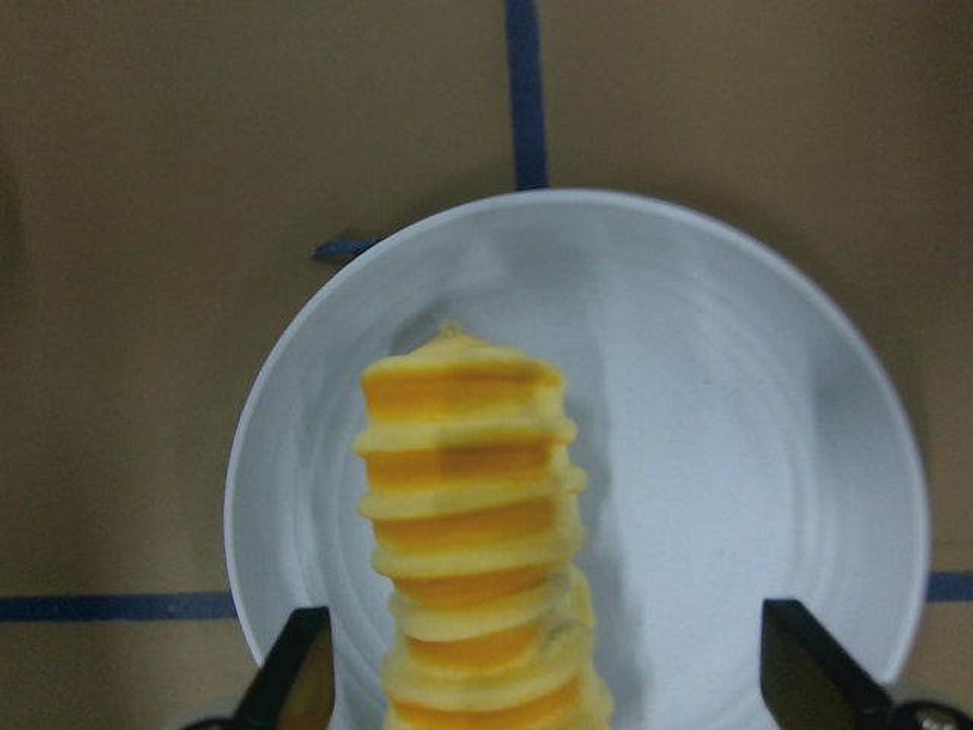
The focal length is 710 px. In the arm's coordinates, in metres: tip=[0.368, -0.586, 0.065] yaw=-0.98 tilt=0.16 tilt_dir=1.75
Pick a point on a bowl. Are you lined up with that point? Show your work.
Bowl: pixel (745, 447)
Where the gripper would land: (550, 575)
Gap right in the image: about 0.057 m
Gap up in the image: about 0.028 m
Image right, in the arm's axes = (cos(yaw), sin(yaw)) = (cos(-0.98), sin(-0.98)) = (0.557, -0.830)
Image up, in the arm's axes = (-sin(yaw), cos(yaw)) = (0.830, 0.557)
Move = gap right * image right + gap up * image up = 0.057 * (0.557, -0.830) + 0.028 * (0.830, 0.557) = (0.055, -0.032) m
Target = tip + move = (0.368, -0.586) + (0.055, -0.032) = (0.423, -0.618) m
Distance to move = sqrt(0.055^2 + (-0.032)^2) = 0.064 m
Lined up (within 0.02 m)? 0.064 >= 0.02, so no
